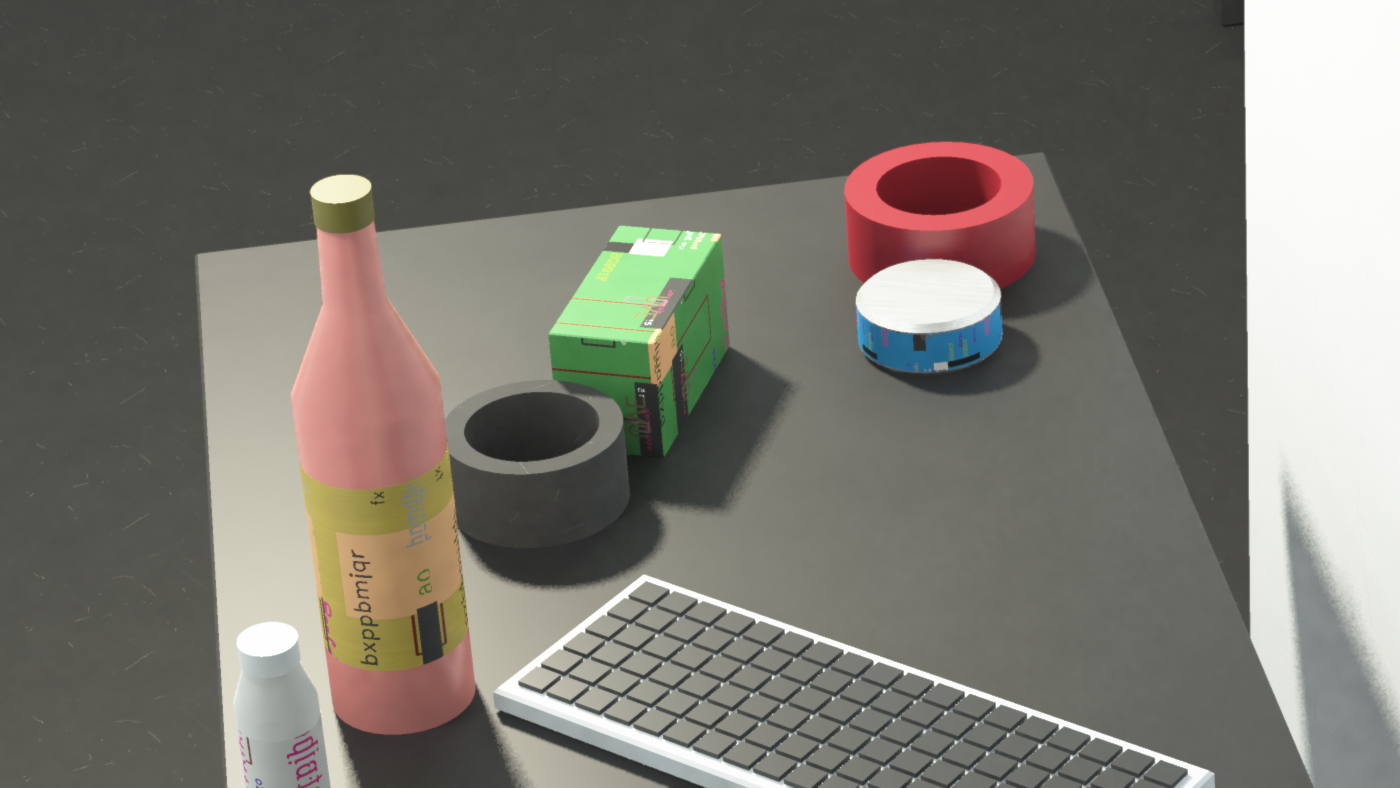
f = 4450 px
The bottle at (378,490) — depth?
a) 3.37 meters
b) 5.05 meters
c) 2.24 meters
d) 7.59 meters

c

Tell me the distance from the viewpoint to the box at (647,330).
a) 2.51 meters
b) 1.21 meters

a

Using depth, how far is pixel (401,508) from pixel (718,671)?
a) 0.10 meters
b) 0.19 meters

b

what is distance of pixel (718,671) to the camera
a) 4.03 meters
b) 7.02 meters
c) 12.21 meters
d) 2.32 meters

d

